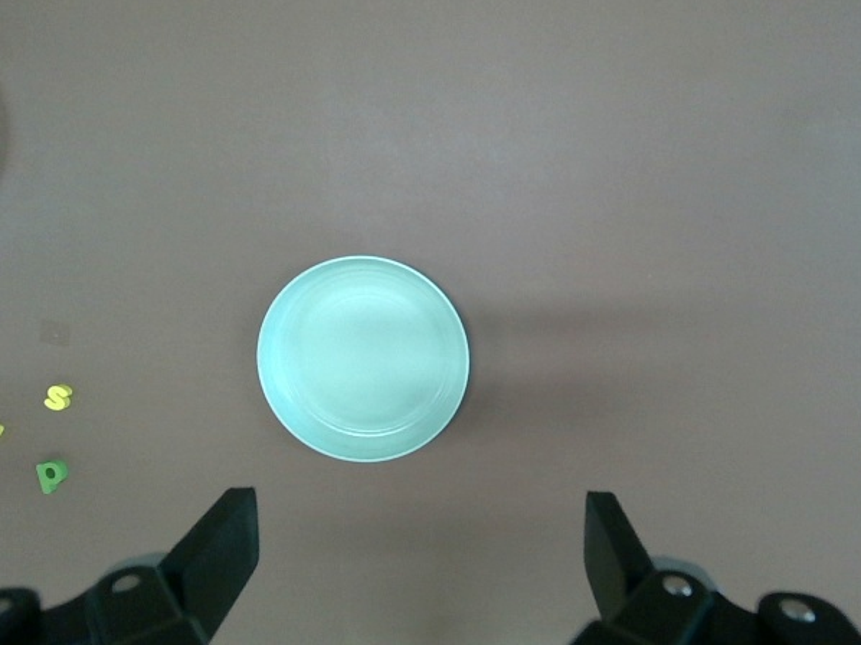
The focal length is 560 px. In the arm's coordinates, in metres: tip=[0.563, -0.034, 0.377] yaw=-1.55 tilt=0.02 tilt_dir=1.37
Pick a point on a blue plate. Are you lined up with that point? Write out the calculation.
Blue plate: pixel (363, 356)
Where the gripper would land: (455, 322)
Error right in the picture ~ -0.090 m
Error up in the picture ~ -0.035 m
Picture right, in the arm's axes = (cos(yaw), sin(yaw)) = (cos(-1.55), sin(-1.55)) = (0.021, -1.000)
Picture up, in the arm's axes = (-sin(yaw), cos(yaw)) = (1.000, 0.021)
Move = error right * picture right + error up * picture up = -0.090 * (0.021, -1.000) + (-0.035) * (1.000, 0.021) = (-0.037, 0.089) m
New position = tip + move = (0.563, -0.034) + (-0.037, 0.089) = (0.526, 0.055) m
Distance to move = sqrt((-0.037)**2 + 0.089**2) = 0.096 m
Lined up (within 0.02 m)? 0.096 >= 0.02, so no
